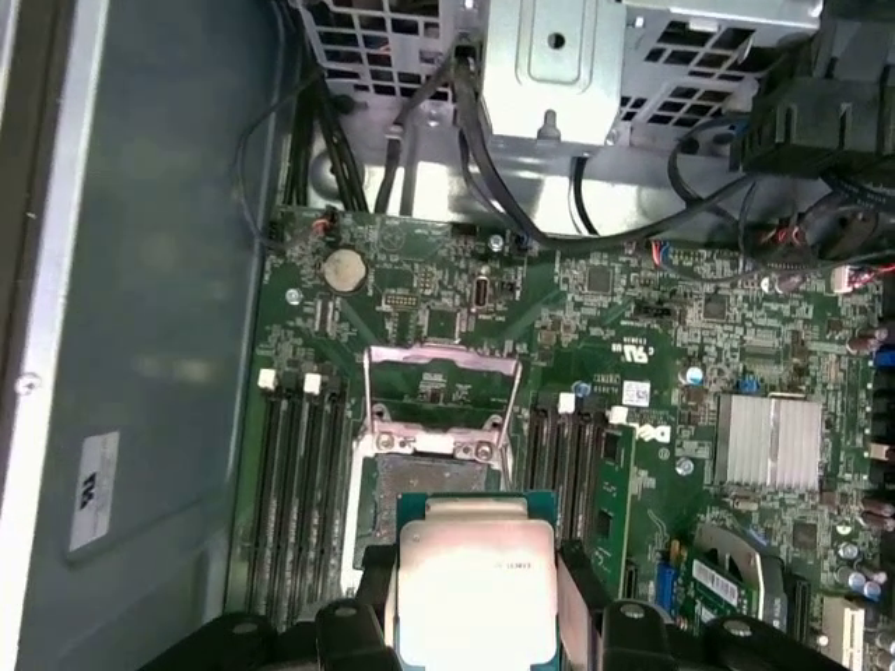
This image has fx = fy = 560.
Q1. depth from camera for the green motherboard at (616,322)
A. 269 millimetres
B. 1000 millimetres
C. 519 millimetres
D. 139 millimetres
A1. A

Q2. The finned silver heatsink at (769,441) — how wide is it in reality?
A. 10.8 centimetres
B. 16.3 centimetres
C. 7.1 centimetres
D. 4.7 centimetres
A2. D

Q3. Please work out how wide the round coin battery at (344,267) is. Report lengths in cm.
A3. 2.2 centimetres

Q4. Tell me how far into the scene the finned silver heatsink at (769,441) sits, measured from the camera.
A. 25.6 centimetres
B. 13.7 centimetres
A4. A

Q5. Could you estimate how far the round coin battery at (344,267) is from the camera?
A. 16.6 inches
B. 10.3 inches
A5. B

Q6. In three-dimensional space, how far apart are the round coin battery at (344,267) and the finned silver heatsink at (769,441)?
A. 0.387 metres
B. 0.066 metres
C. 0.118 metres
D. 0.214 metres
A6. D

